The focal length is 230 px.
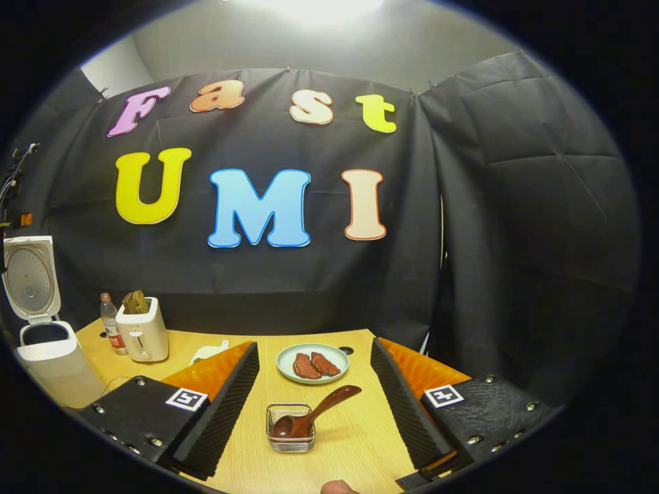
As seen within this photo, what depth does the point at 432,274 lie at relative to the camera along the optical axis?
0.822 m

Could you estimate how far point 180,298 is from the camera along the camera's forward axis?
604mm

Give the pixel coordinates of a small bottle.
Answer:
[110, 322]

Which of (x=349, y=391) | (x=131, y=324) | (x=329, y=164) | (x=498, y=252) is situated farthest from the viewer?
(x=329, y=164)

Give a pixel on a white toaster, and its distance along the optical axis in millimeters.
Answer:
(143, 335), 369 millimeters

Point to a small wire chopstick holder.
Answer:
(294,449)

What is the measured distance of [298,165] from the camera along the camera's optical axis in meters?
0.726

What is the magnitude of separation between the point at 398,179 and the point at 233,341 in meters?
0.915

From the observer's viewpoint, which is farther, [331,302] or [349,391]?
[331,302]

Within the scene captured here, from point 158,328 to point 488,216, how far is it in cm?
112.9

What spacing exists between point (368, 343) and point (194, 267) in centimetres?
63.1

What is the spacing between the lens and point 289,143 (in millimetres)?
717

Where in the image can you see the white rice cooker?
[52,364]

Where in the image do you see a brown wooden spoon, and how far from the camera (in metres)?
[320,408], 0.227 metres

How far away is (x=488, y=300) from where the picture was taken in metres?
0.593

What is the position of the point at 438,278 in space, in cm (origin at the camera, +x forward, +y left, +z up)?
(82.2, -44.9, -14.2)

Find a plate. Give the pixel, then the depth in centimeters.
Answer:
(312,364), 49.1 centimeters

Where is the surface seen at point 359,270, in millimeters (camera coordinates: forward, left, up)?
(782, -108, -96)

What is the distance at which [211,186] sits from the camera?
63.6 cm

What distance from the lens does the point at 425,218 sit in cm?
82.8

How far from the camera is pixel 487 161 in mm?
614

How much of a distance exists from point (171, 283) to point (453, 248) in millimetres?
1042

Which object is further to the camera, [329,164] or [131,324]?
[329,164]
